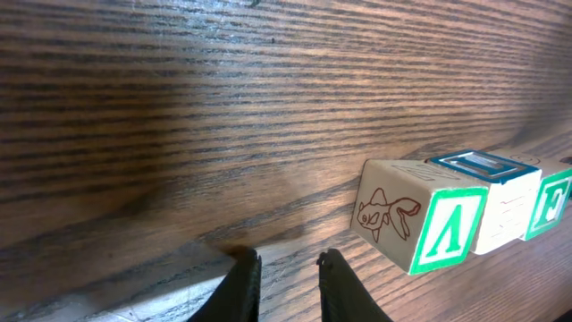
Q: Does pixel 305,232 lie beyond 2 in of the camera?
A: yes
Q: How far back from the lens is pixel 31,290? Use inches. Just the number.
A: 2.9
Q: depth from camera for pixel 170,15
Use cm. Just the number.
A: 6.9
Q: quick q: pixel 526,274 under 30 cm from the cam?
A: yes
